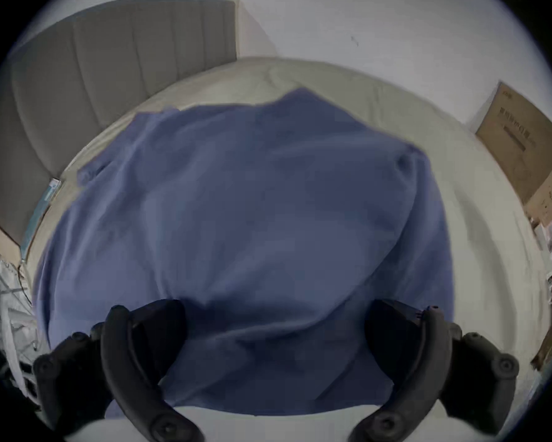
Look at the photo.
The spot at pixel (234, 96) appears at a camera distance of 21.6 centimetres.
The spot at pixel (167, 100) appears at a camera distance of 23.4 centimetres.
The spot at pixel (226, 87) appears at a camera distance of 24.3 centimetres.
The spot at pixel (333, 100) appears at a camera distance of 22.1 centimetres.
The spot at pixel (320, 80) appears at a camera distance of 29.1 centimetres.
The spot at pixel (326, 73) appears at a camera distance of 34.4 centimetres.
